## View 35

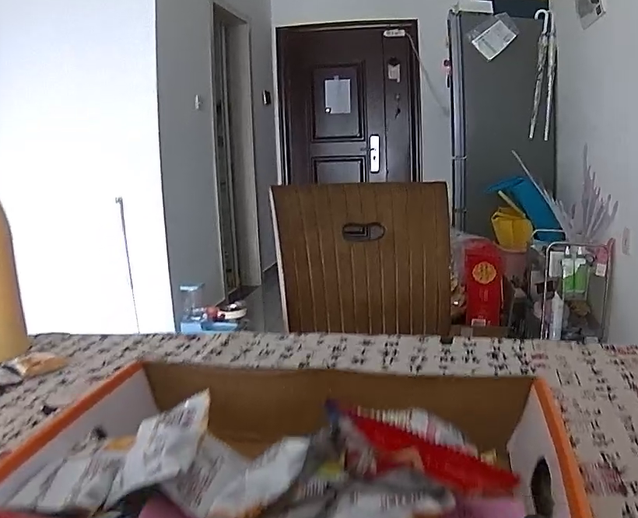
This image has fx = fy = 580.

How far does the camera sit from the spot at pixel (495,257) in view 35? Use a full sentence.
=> From where the picture was taken, the spot at pixel (495,257) in view 35 is about 1.93 meters away.
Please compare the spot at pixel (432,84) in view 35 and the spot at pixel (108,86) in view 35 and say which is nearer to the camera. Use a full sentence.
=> Comparing the spot at pixel (432,84) in view 35 and the spot at pixel (108,86) in view 35, the smaller distance from the camera belongs to the spot at pixel (108,86) in view 35.
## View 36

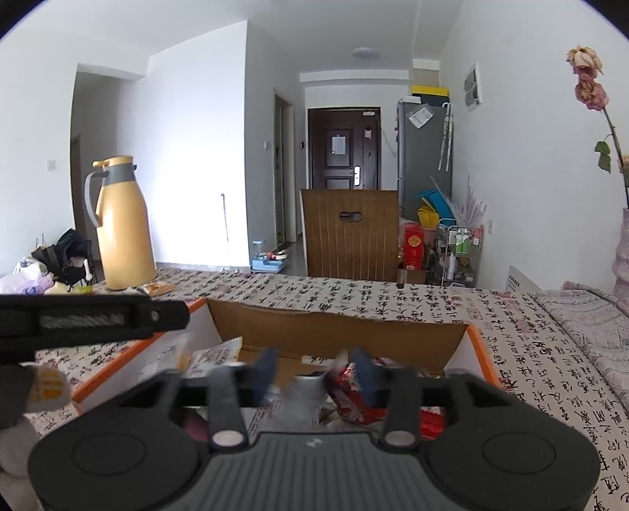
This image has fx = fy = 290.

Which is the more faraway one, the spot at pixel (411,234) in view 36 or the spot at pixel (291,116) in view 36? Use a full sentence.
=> Of the spot at pixel (411,234) in view 36 and the spot at pixel (291,116) in view 36, the more remote from the camera is the spot at pixel (291,116) in view 36.
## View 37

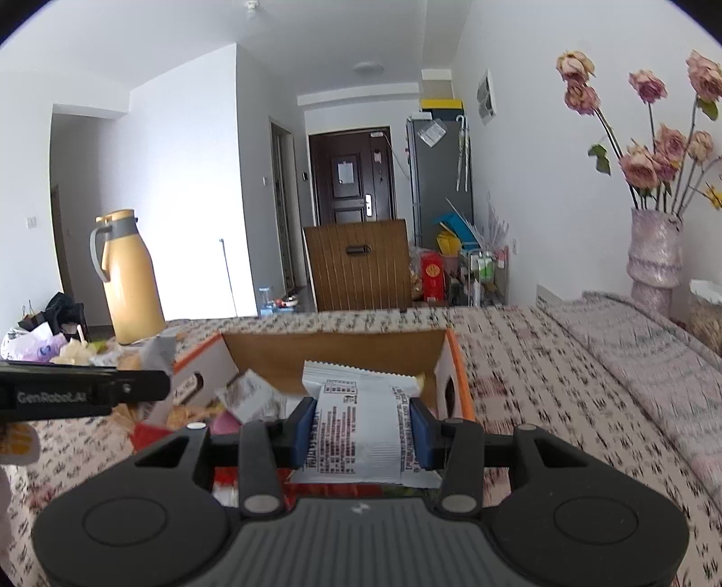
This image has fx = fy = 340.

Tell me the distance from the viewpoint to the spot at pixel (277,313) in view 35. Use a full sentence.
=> The camera depth at the spot at pixel (277,313) in view 35 is 3.50 meters.
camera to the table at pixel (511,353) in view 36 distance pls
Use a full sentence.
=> The camera sees the table at pixel (511,353) in view 36 at a depth of 0.33 meters.
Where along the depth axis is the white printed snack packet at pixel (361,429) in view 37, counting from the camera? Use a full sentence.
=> Relative to the camera, the white printed snack packet at pixel (361,429) in view 37 sits at a depth of 0.12 meters.
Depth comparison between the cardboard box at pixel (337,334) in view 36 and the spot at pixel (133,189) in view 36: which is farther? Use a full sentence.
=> Between the cardboard box at pixel (337,334) in view 36 and the spot at pixel (133,189) in view 36, the object deeper in the scene is the spot at pixel (133,189) in view 36.
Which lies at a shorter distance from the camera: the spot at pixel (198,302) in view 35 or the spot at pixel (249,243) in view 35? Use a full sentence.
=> Between the spot at pixel (249,243) in view 35 and the spot at pixel (198,302) in view 35, the nearer to the camera turns out to be the spot at pixel (198,302) in view 35.
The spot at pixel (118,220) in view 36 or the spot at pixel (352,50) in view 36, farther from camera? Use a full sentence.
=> Of the two, the spot at pixel (118,220) in view 36 and the spot at pixel (352,50) in view 36, the farther is the spot at pixel (352,50) in view 36.
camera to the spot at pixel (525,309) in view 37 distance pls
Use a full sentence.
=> Looking through the camera, the spot at pixel (525,309) in view 37 is about 0.66 meters away.
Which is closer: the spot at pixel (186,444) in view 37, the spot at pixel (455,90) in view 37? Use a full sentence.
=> Out of the spot at pixel (186,444) in view 37 and the spot at pixel (455,90) in view 37, closest to the camera is the spot at pixel (186,444) in view 37.
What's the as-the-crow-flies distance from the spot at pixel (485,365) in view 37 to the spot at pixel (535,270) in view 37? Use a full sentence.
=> Taking depth into account, the spot at pixel (485,365) in view 37 and the spot at pixel (535,270) in view 37 are 1.27 meters apart.
